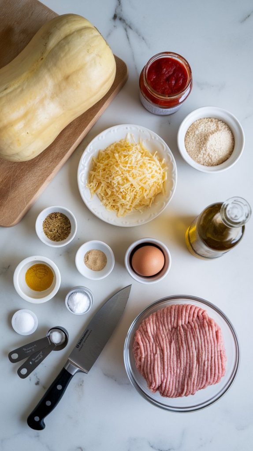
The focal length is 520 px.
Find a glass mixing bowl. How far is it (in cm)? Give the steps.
Position in the image: (199, 394)
Edge pixels: (155, 404), (218, 308)
Span in the image = √((218 − 155)² + (404 − 308)²) = 115 px
Physical span ≈ 19.1 cm
Depth = focal length × physical span / span in the image = 520 × 19.1 / 115 = 86.4 cm
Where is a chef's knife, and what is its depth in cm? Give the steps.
Position in the image: (82, 354)
Edge pixels: (31, 427), (130, 285)
Span in the image = √((130 − 31)² + (427 − 285)²) = 173 px
Physical span ≈ 29.3 cm
Depth = focal length × physical span / span in the image = 520 × 29.3 / 173 = 88.1 cm
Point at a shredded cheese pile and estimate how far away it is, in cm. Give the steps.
Position in the image: (127, 177)
Edge pixels: (88, 182), (165, 172)
Span in the image = √((165 − 88)² + (182 − 172)²) = 78 px
Physical span ≈ 12.9 cm
Depth = focal length × physical span / span in the image = 520 × 12.9 / 78 = 86.0 cm
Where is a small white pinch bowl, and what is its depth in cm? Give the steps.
Position in the image: (225, 119)
Edge pixels: (186, 116), (238, 158)
Span in the image = √((238 − 186)² + (158 − 116)²) = 67 px
Physical span ≈ 11.3 cm
Depth = focal length × physical span / span in the image = 520 × 11.3 / 67 = 87.7 cm
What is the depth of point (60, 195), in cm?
91.1
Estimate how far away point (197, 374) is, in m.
0.821
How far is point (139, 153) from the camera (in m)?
0.855
